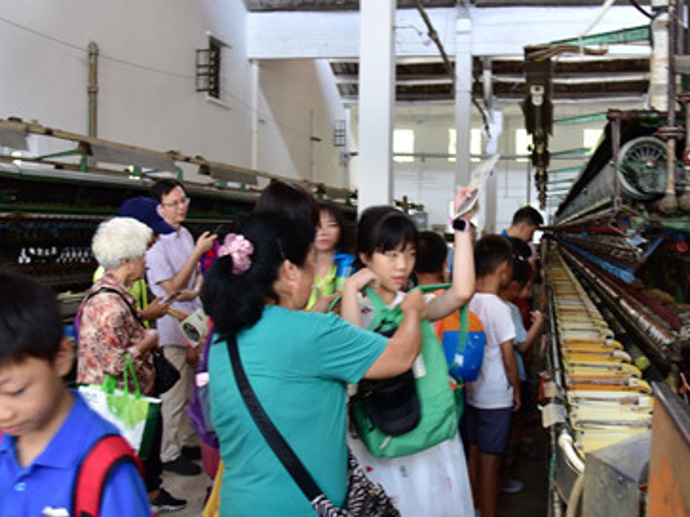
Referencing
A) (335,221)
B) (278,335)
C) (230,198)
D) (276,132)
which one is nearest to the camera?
(278,335)

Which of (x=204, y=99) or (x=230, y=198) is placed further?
(x=204, y=99)

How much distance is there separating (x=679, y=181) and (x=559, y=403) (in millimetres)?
2053

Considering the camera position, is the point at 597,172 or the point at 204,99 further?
the point at 204,99

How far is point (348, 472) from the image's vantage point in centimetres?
188

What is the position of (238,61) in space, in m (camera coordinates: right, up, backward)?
(-2.03, 3.87, -13.78)

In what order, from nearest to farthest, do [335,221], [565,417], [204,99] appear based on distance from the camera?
[565,417] → [335,221] → [204,99]

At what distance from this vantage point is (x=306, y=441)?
1.74m

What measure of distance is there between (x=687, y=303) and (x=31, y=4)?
26.6 feet

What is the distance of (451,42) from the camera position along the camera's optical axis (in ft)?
42.3

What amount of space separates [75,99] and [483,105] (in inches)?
385

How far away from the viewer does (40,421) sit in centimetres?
133

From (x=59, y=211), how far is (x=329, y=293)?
3.56 meters

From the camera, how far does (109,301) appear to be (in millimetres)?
2740

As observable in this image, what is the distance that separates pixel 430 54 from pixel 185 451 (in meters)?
10.7

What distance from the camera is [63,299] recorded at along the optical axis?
5402mm

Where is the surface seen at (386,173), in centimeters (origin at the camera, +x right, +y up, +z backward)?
(42, 81, -655)

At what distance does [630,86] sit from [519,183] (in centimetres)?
594

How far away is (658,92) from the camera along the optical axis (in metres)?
4.18

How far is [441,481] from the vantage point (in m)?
2.36

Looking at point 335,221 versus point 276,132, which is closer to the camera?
point 335,221

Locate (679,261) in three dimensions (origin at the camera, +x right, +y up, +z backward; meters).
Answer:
(2.31, -0.02, -4.45)

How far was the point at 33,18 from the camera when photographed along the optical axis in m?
8.68
